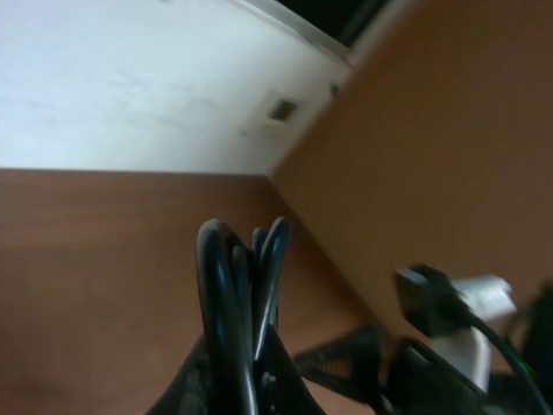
the spot at pixel (x=132, y=366) vs the spot at pixel (x=264, y=370) closest: The spot at pixel (x=264, y=370).
the spot at pixel (x=466, y=110) camera depth: 83.9 centimeters.
3D dist the spot at pixel (x=451, y=227) to the spot at pixel (x=413, y=310): 65.1 centimeters.
farther item, the spot at pixel (x=164, y=259) vs the spot at pixel (x=339, y=171): The spot at pixel (x=339, y=171).
